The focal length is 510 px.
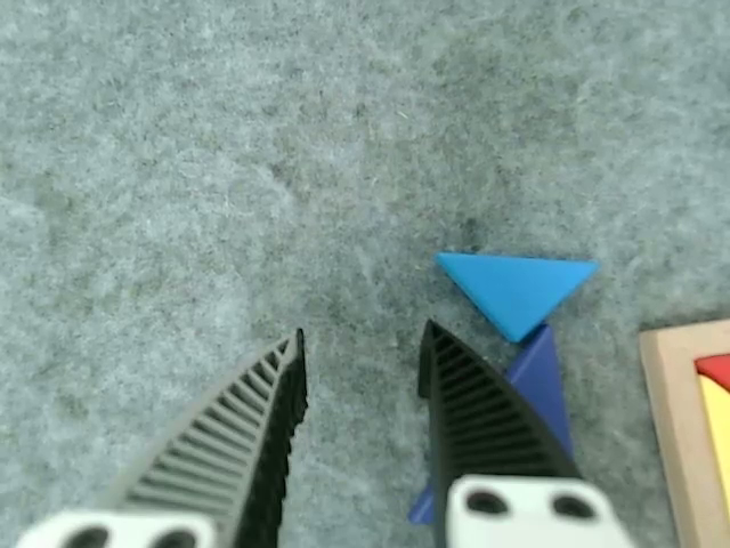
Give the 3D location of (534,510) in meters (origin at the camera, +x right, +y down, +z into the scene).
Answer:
(0.023, 0.032, 0.071)

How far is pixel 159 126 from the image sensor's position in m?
0.16

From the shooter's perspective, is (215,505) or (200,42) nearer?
(215,505)

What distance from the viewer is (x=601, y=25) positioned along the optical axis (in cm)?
17.3

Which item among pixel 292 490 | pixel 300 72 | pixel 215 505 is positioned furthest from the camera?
pixel 300 72

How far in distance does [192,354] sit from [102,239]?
4.5 centimetres

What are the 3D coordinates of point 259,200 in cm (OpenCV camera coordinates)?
(-3.2, -2.4, 16.0)

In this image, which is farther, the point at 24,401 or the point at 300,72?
the point at 300,72

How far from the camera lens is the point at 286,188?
0.16 metres

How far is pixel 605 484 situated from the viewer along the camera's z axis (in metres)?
0.15

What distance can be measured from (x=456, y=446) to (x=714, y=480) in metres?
0.10

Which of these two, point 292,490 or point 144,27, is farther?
point 144,27

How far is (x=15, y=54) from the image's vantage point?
0.17 m

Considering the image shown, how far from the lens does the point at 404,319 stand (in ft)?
0.51

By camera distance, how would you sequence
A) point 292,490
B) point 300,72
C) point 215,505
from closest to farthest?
1. point 215,505
2. point 292,490
3. point 300,72

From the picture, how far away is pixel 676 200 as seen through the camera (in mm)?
164

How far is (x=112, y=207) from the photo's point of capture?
15.8 cm

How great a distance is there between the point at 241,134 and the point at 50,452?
10.8 centimetres

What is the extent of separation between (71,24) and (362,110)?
0.10 meters

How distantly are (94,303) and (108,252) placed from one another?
15 millimetres

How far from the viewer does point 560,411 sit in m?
0.14

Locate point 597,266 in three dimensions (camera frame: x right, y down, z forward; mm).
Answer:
(72, -3, 160)

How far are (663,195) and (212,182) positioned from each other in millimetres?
142
